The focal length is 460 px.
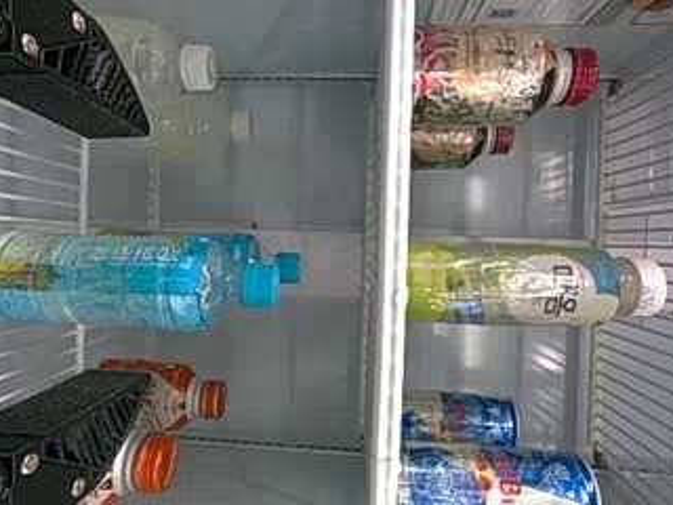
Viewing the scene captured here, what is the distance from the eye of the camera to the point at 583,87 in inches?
12.14

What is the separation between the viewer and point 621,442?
0.535 metres

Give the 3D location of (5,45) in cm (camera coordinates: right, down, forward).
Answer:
(-8.0, -5.0, 10.5)

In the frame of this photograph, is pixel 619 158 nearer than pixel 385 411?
No

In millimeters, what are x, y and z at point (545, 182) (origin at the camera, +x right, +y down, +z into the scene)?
(264, -89, 591)

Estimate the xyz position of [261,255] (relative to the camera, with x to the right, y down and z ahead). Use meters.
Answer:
(-0.072, 0.003, 0.433)

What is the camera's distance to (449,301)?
302mm

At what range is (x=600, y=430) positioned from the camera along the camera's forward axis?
55.6 centimetres

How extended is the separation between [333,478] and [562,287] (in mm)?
348

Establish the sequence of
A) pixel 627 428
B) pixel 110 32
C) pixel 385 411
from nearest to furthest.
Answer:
pixel 385 411, pixel 110 32, pixel 627 428

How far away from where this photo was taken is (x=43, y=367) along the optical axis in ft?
1.245

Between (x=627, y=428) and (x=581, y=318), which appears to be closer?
(x=581, y=318)

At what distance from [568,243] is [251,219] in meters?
0.405

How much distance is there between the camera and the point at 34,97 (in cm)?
13.4

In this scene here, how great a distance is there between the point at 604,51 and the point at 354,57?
0.838 ft

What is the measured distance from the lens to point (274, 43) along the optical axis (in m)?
0.470

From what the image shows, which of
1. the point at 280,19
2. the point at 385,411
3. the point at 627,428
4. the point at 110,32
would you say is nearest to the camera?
the point at 385,411

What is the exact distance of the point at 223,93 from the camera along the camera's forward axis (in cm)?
58.5

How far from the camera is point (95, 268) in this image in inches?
11.33

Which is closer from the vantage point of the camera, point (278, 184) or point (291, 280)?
point (291, 280)

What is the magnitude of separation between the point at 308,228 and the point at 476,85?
336mm

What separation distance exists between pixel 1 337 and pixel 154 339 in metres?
0.272

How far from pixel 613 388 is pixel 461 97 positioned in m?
0.434
